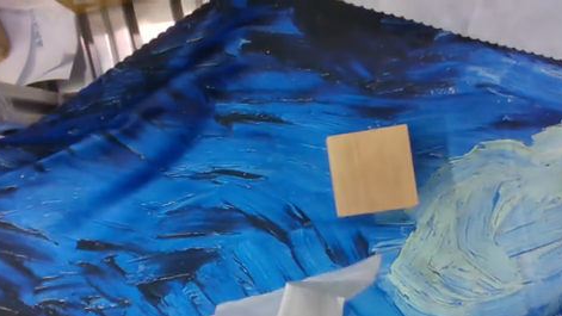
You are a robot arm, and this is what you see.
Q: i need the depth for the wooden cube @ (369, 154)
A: 38.8 cm.
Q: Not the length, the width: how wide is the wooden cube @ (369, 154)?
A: 5.7 cm.
